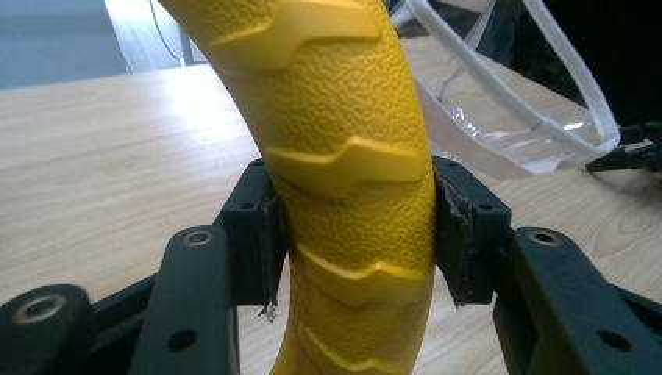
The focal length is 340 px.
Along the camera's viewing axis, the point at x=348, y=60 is 6.9 centimeters out.
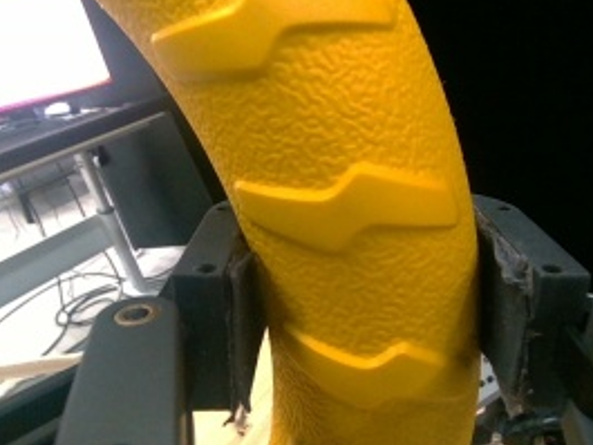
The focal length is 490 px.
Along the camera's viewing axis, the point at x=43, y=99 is 164.4 centimeters out.
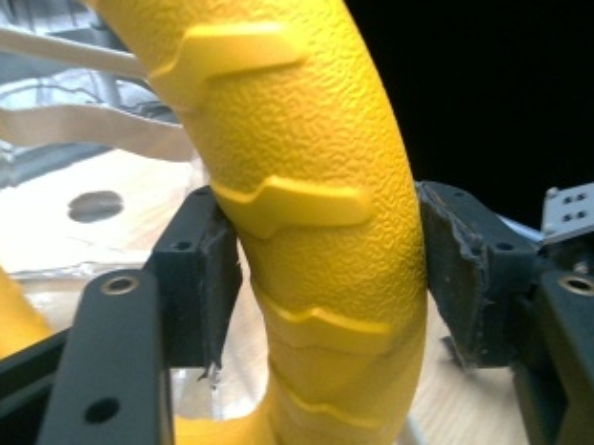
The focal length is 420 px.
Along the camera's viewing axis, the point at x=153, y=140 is 23.0 centimeters out.
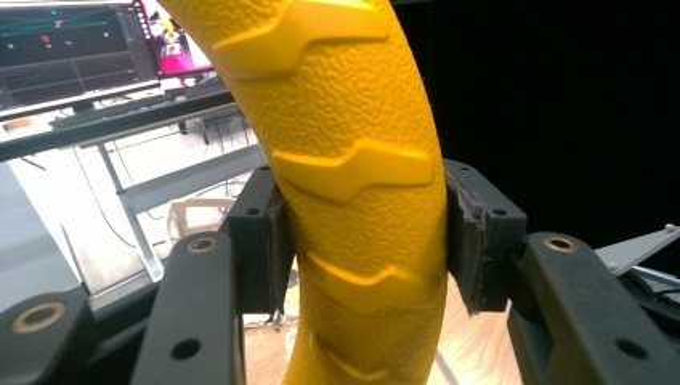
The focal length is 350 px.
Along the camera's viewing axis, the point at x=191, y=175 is 179.4 centimeters out.
